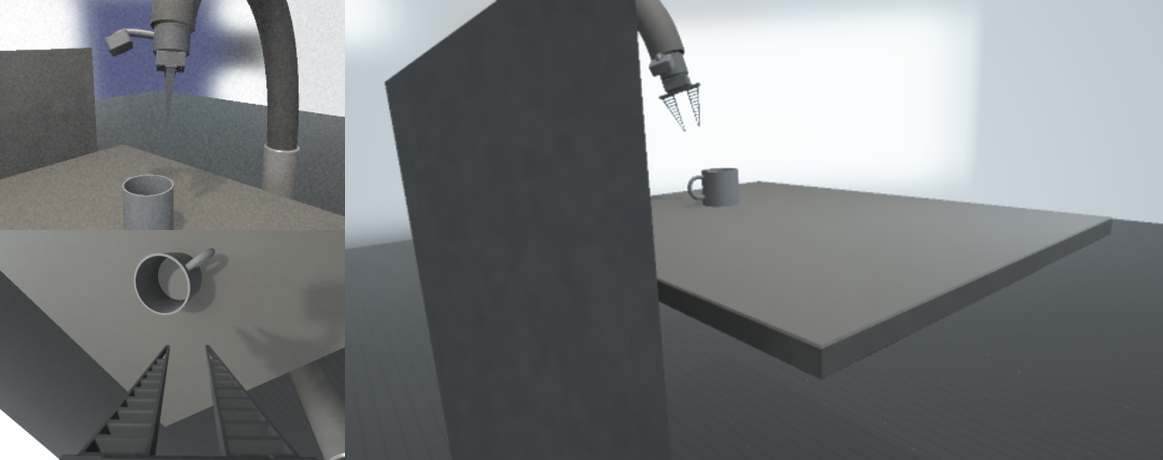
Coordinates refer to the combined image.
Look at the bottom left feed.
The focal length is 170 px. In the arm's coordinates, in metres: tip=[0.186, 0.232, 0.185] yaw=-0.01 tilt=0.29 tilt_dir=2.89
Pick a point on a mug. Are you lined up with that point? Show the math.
Mug: pixel (169, 280)
Spot straight below the gripper: (213, 298)
Offset right in the image ≈ -0.078 m
Offset up in the image ≈ 0.028 m
Image right, in the arm's axes = (cos(yaw), sin(yaw)) = (cos(-0.01), sin(-0.01)) = (1.000, -0.010)
Image up, in the arm's axes = (-sin(yaw), cos(yaw)) = (0.010, 1.000)
Move = offset right × image right + offset up × image up = -0.078 × (1.000, -0.010) + 0.028 × (0.010, 1.000) = (-0.078, 0.029) m
Goal = tip + move = (0.186, 0.232) + (-0.078, 0.029) = (0.108, 0.261) m
Distance to move = √((-0.078)² + 0.029²) = 0.083 m
Lined up (within 0.02 m)? 0.083 ≥ 0.02, so no
